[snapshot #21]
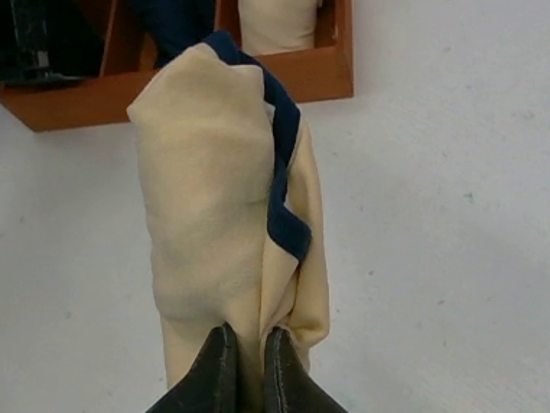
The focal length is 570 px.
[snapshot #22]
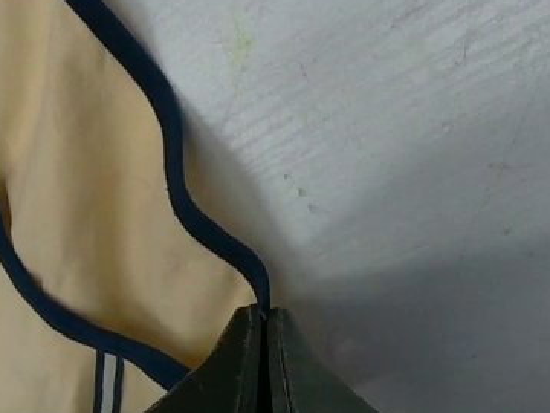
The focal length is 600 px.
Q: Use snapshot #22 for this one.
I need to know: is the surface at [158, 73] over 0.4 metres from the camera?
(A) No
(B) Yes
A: (A) No
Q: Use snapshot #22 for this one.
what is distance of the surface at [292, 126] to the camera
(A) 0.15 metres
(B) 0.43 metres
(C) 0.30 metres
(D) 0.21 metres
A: (A) 0.15 metres
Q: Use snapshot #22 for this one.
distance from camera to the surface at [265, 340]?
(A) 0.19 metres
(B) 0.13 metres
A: (B) 0.13 metres
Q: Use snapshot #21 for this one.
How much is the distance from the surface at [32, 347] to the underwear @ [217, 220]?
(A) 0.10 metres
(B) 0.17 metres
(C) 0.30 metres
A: (C) 0.30 metres
